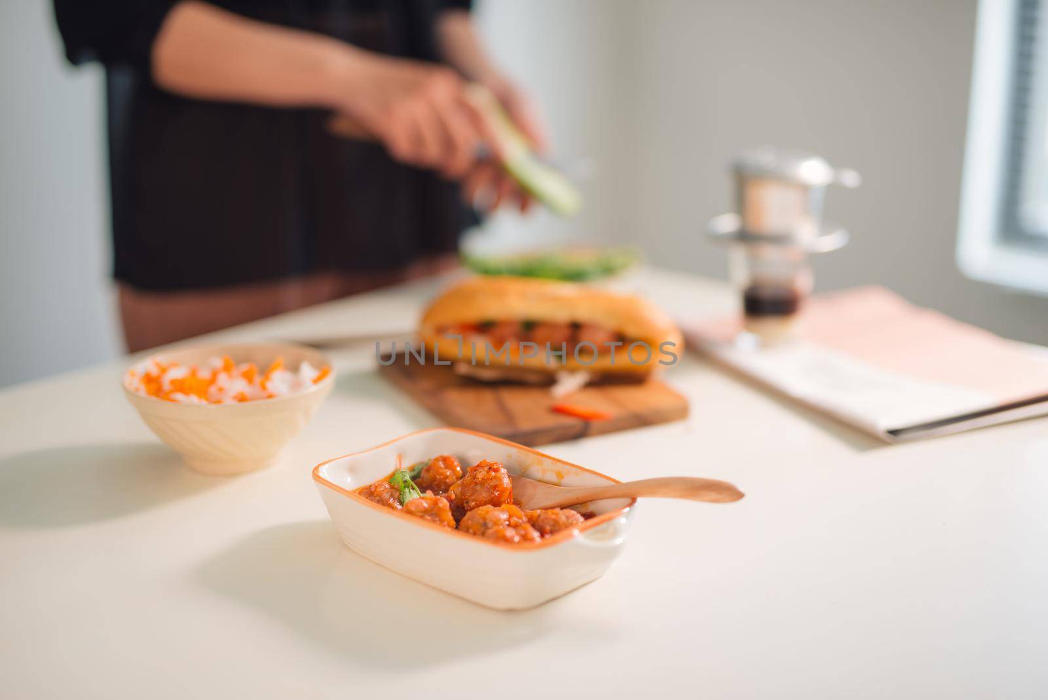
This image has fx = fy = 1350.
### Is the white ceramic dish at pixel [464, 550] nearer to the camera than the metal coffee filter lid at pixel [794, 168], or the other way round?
the white ceramic dish

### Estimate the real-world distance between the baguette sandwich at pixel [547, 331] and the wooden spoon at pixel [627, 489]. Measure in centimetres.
33.2cm

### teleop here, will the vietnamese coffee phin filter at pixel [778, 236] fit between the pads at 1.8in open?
no

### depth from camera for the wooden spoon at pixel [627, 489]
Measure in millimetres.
700mm

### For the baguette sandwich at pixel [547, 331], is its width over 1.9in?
yes

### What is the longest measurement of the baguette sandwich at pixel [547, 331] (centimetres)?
19.5cm

